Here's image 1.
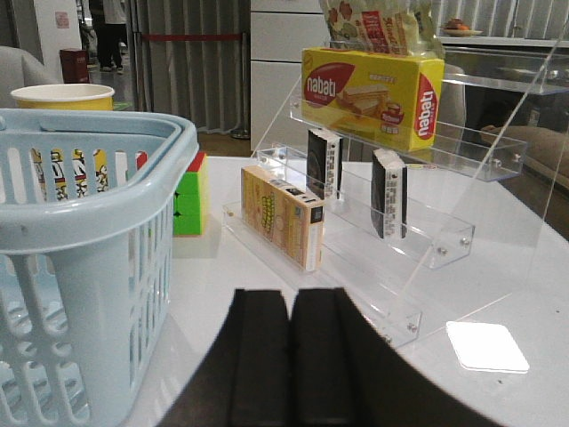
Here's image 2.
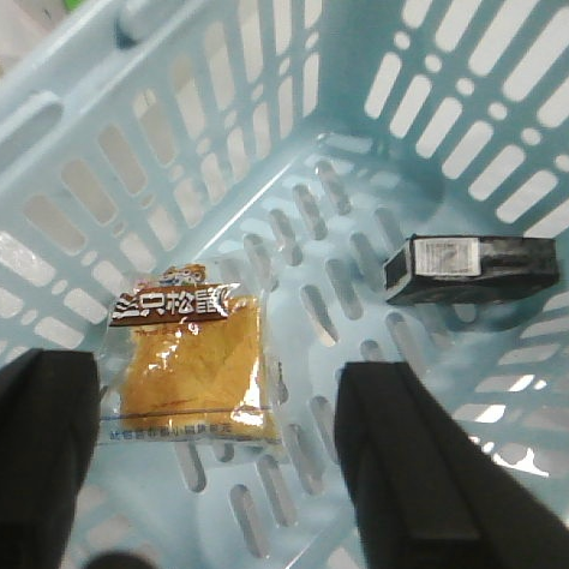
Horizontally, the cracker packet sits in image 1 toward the right.
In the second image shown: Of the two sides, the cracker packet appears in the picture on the left.
